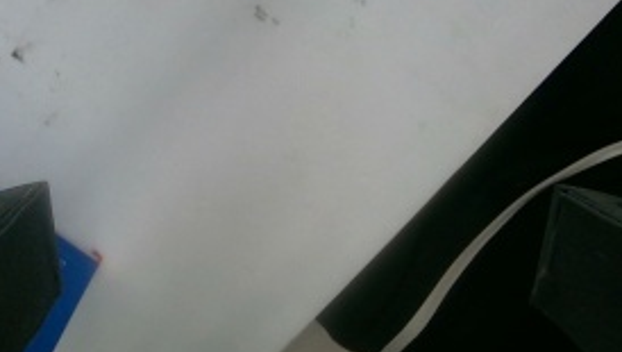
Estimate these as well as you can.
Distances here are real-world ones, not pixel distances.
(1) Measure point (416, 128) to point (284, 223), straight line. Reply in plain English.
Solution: Looks like 4.1 inches.
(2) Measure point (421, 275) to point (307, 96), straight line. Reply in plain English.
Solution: Looks like 8.5 inches.
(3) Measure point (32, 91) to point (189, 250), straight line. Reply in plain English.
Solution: Looks like 5.5 inches.
